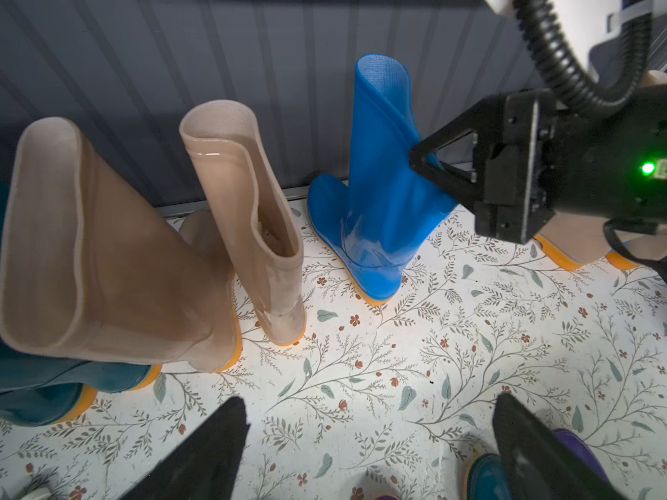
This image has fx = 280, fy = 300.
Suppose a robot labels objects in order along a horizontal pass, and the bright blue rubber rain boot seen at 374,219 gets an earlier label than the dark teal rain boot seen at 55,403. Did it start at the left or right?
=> Right
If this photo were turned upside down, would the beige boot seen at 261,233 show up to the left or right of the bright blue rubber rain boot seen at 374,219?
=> Right
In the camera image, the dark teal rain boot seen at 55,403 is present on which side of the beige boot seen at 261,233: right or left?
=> Left
